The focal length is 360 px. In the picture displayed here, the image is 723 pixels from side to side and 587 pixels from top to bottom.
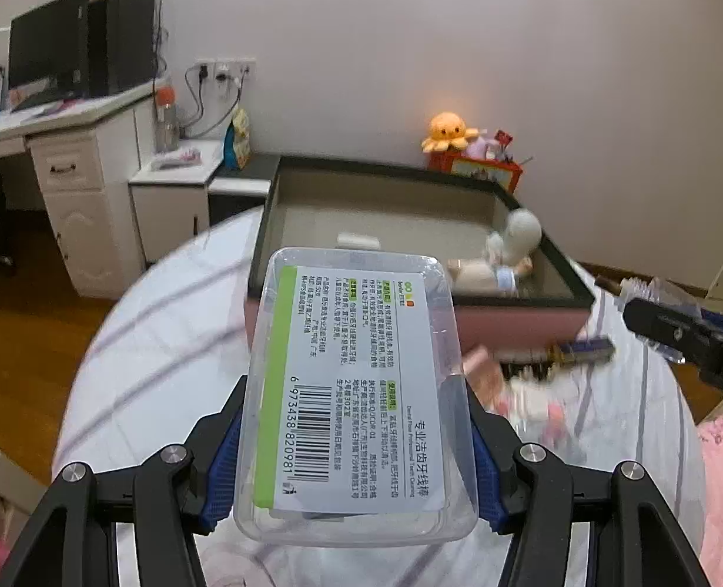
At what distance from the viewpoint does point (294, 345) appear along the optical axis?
0.094 metres

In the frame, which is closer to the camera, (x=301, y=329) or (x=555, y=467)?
(x=555, y=467)

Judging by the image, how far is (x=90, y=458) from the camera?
0.512 ft

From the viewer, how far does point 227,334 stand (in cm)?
25.3

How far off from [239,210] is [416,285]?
3.794 ft

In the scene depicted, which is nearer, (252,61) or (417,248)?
(417,248)

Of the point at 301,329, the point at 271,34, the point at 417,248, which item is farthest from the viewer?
the point at 271,34

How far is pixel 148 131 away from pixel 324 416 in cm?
140.9

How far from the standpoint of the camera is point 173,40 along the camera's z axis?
101.9 cm

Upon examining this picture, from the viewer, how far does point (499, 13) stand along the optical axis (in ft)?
3.352

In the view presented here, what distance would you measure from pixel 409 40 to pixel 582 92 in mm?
816

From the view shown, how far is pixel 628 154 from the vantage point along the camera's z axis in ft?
4.538

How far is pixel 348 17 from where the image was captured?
1048mm

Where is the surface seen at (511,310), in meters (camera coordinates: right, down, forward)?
(0.113, 0.013, 0.258)

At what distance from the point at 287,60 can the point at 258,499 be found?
1.440 m

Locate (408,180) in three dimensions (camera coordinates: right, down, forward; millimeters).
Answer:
(59, -138, 428)

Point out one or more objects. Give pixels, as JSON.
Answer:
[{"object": "clear plastic floss-pick box", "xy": [358, 390]}]

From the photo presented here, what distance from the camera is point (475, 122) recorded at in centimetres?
133.4
